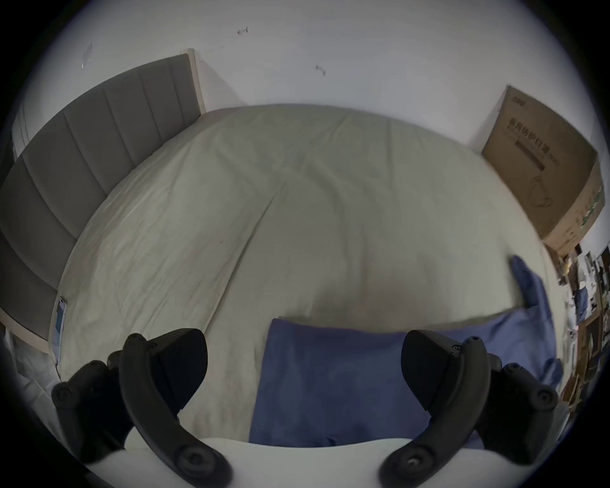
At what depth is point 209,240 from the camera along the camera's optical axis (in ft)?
0.73

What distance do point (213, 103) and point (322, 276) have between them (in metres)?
1.00

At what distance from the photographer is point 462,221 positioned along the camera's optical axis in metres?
0.26

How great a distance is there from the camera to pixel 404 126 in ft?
1.78

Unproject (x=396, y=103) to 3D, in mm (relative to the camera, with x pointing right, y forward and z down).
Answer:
(405, 569, -628)

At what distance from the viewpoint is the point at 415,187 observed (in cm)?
30.2

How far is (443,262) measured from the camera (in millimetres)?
209

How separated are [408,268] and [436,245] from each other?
7.7 cm

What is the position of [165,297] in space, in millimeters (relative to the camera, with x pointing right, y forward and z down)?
(-174, 176, 66)

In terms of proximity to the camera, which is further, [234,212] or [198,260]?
[234,212]

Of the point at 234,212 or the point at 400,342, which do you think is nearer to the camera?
the point at 400,342

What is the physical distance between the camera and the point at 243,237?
22.7 centimetres

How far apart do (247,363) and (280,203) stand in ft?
0.70

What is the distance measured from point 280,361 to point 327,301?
3.07 inches

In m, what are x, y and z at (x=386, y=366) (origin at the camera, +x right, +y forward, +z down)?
(0.081, 0.143, 0.122)

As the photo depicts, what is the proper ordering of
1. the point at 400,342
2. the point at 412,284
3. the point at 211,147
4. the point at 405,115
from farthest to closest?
the point at 405,115, the point at 211,147, the point at 412,284, the point at 400,342

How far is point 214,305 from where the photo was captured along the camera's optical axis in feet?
0.58

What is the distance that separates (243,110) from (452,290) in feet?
2.94

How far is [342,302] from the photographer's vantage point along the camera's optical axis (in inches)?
7.18

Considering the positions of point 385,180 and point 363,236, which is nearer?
point 363,236

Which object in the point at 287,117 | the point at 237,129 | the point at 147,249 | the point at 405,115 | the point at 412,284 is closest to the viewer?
the point at 412,284

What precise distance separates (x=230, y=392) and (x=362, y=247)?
22.2 cm

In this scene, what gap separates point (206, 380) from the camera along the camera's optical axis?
0.426 feet
